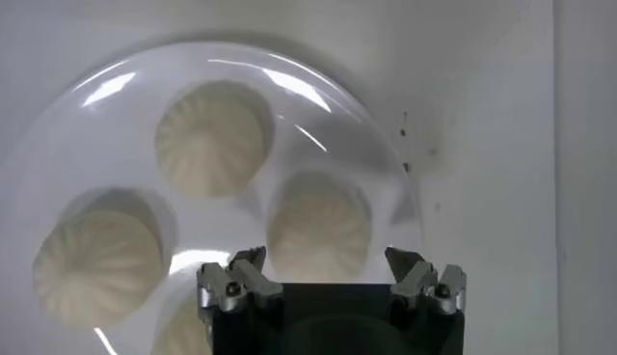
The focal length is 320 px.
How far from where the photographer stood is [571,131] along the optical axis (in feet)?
0.962

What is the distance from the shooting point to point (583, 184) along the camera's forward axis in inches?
11.51

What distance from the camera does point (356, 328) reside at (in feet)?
0.419

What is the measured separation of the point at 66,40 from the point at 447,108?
320 mm

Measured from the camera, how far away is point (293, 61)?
0.245m

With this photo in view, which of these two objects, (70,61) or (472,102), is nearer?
(70,61)

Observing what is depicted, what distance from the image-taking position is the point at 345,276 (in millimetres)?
254

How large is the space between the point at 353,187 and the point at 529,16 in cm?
23.5

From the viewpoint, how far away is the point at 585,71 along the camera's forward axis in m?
0.297

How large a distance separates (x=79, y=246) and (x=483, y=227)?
0.316 meters

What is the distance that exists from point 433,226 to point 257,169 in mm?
159

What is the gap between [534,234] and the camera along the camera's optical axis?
286mm

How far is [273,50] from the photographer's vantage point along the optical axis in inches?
10.37

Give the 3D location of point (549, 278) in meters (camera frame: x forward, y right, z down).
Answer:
(0.287, 0.218, 0.091)

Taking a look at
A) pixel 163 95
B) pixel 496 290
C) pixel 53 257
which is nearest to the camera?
pixel 53 257

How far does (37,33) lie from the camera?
0.244 meters

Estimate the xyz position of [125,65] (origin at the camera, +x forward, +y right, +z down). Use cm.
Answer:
(22.7, -13.5, -8.2)

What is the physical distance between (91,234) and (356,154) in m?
0.201

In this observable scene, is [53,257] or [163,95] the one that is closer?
[53,257]

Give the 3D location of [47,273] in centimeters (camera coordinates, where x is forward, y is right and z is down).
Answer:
(20.2, -17.1, 6.1)

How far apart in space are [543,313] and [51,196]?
16.55 inches

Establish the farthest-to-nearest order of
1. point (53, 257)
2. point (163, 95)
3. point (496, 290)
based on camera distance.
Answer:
point (496, 290) → point (163, 95) → point (53, 257)
